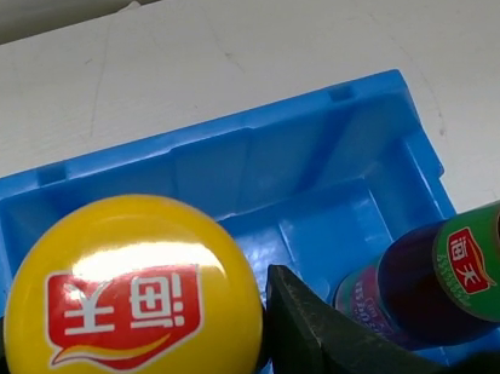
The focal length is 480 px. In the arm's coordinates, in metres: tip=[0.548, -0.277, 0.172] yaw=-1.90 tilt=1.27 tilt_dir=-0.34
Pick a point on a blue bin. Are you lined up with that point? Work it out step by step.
Blue bin: pixel (315, 179)
Spot straight below the gripper: (188, 274)
Offset right in the image ≈ 0.078 m
Offset up in the image ≈ 0.095 m
Image right, in the arm's axes = (cos(yaw), sin(yaw)) = (cos(-1.90), sin(-1.90)) = (-0.323, -0.946)
Image up, in the arm's axes = (-sin(yaw), cos(yaw)) = (0.946, -0.323)
Move = offset right × image right + offset up × image up = 0.078 × (-0.323, -0.946) + 0.095 × (0.946, -0.323) = (0.065, -0.104) m
New position = tip + move = (0.548, -0.277) + (0.065, -0.104) = (0.613, -0.381) m
Distance to move = √(0.065² + (-0.104)²) = 0.123 m
Lined up (within 0.02 m)? 0.123 ≥ 0.02, so no
